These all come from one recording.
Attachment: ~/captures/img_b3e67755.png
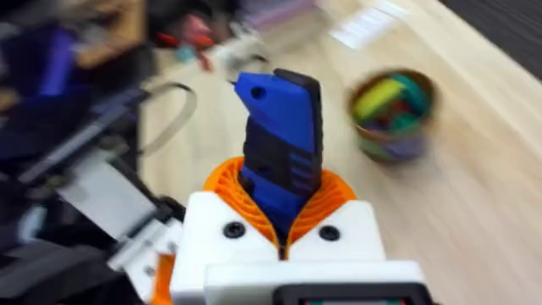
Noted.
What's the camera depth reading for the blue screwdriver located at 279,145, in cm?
16.6 cm
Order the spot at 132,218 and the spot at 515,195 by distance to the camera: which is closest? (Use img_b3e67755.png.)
the spot at 132,218
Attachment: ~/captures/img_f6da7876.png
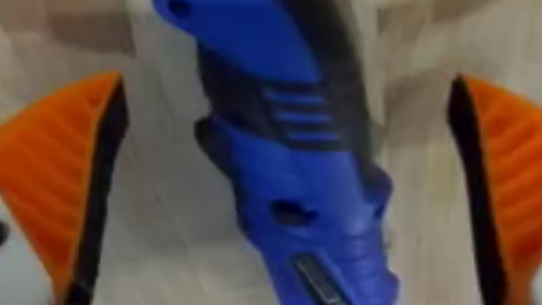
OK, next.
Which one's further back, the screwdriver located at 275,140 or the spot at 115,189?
the spot at 115,189
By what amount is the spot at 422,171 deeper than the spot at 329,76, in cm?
7.4 cm
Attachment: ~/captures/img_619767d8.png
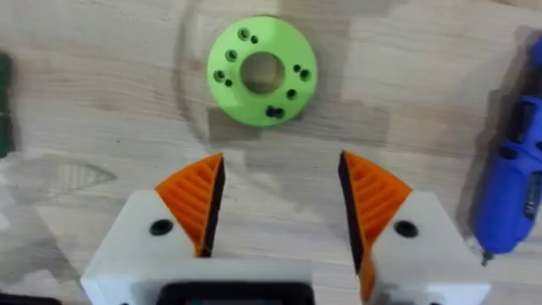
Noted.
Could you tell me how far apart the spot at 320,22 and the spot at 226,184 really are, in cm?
17.2 cm
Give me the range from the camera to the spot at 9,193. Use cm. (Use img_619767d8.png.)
30.5 cm
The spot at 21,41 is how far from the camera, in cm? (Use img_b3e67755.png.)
94.0 cm
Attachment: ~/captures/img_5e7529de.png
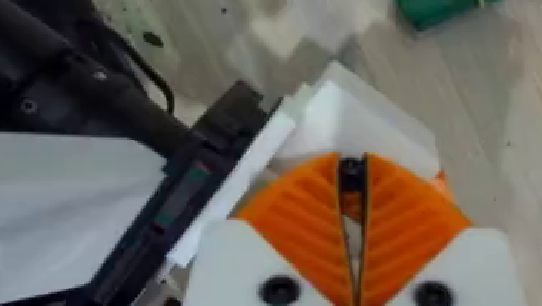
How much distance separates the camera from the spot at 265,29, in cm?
37.3 cm
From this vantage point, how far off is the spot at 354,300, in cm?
13.3 cm
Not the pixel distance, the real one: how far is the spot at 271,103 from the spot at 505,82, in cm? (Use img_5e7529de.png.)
15.7 cm
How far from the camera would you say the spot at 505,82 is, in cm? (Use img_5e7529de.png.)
34.6 cm
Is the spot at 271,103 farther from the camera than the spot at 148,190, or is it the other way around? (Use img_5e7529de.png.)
the spot at 271,103
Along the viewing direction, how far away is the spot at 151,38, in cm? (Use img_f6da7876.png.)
21.5 cm
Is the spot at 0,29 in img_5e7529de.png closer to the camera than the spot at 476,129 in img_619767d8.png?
yes
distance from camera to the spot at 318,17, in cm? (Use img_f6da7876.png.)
19.7 cm
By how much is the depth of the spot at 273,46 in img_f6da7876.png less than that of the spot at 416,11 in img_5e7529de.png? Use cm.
13.2 cm
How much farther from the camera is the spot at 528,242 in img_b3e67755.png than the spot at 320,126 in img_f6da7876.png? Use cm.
20.3 cm
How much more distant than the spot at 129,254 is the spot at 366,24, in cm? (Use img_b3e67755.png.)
39.3 cm
